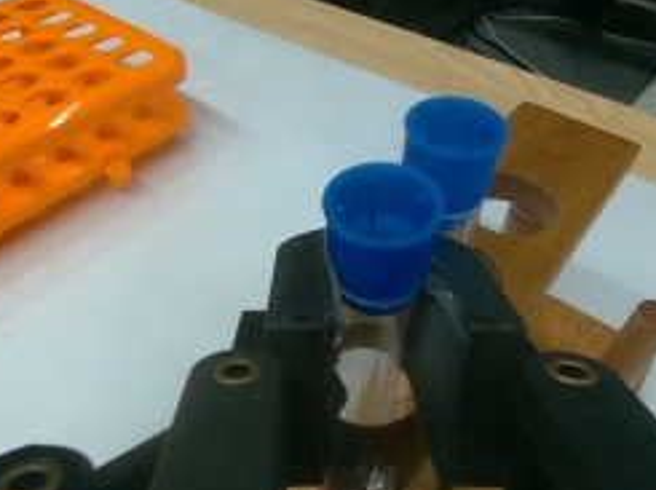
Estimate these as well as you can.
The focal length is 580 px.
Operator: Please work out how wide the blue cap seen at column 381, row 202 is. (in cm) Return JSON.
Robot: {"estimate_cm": 1.5}
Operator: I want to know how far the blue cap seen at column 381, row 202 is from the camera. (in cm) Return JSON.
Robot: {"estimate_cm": 8.0}
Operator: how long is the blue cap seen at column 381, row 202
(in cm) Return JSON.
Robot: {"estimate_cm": 2.0}
